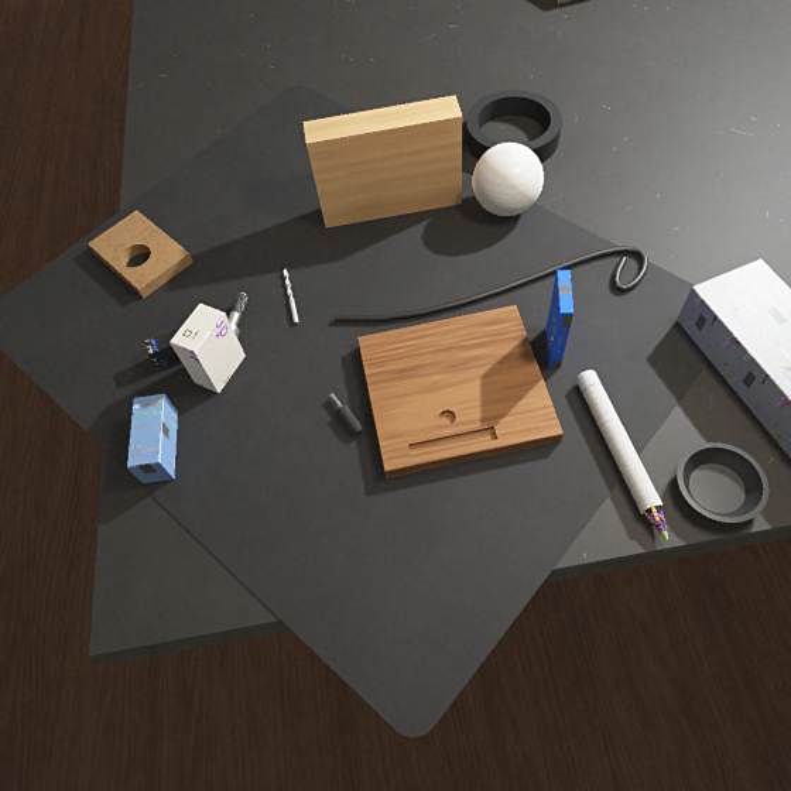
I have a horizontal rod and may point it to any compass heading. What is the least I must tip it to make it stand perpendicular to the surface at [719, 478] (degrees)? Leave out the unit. 90
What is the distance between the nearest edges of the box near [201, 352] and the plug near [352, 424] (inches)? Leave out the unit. 3.6
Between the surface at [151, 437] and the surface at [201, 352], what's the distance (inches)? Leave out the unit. 3.0
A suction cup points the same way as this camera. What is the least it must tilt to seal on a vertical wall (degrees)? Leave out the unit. 59
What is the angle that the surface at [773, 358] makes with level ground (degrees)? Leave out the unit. 0
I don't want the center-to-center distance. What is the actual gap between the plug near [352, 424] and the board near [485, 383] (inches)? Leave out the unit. 0.4
